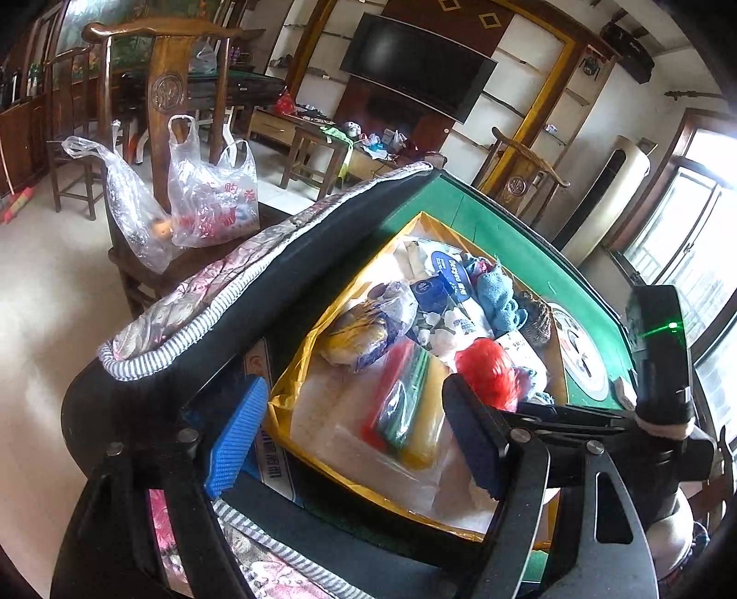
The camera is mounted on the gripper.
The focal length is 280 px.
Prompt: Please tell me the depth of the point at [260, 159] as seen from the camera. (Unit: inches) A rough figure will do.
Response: 83 inches or so.

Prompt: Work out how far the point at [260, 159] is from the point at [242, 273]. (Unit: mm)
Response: Around 2375 millimetres.

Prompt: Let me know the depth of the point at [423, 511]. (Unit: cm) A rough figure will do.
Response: Depth: 13 centimetres.

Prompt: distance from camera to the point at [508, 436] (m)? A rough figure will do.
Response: The depth is 0.07 metres.

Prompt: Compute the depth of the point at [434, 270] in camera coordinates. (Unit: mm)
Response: 291 millimetres or so.

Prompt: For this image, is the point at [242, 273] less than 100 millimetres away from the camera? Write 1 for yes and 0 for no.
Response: 0

